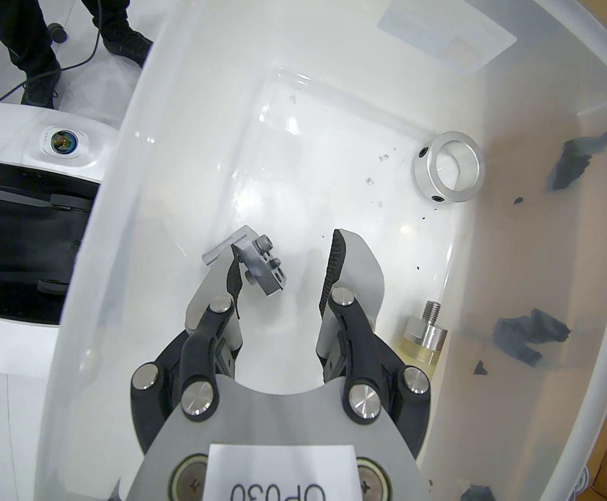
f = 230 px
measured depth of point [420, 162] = 5.9 in.
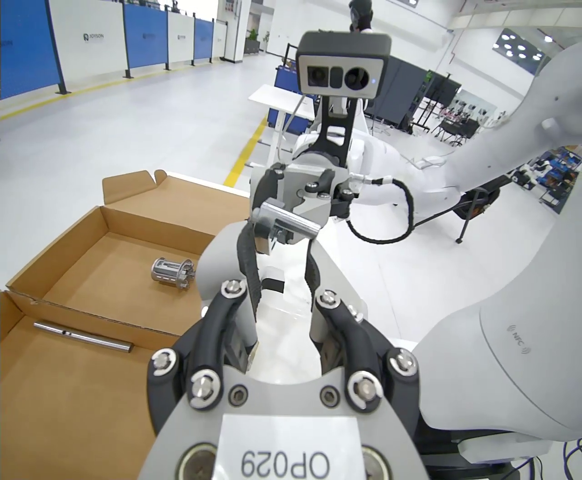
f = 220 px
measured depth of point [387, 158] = 13.4 in.
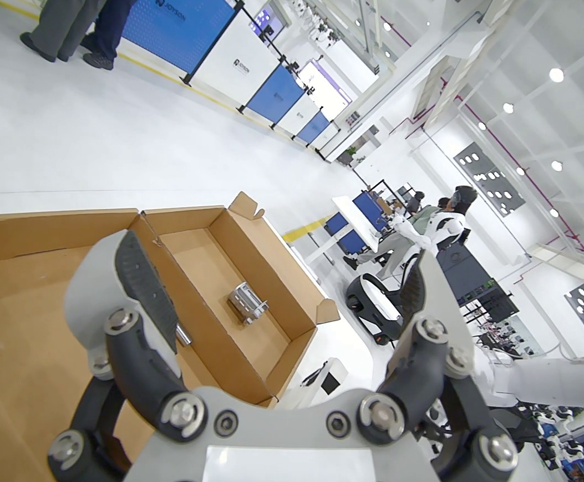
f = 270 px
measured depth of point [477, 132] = 236.4 in.
